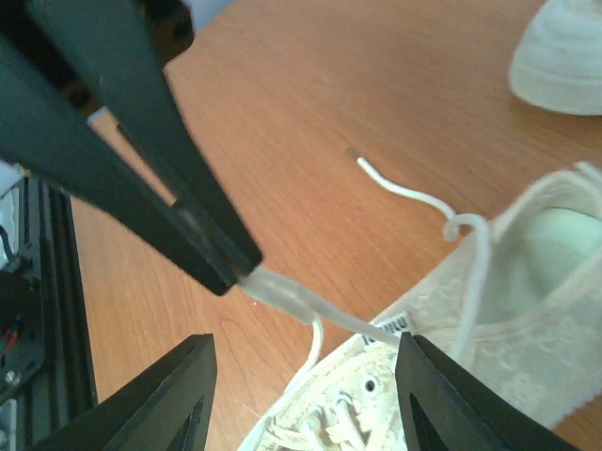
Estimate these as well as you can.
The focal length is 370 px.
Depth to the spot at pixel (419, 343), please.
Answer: Around 87 millimetres.
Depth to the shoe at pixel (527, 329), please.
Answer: Around 133 millimetres.
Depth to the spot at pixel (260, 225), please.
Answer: Around 309 millimetres.
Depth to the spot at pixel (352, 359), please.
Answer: Around 171 millimetres.
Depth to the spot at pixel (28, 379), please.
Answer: Around 335 millimetres.
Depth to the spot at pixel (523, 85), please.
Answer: Around 232 millimetres.
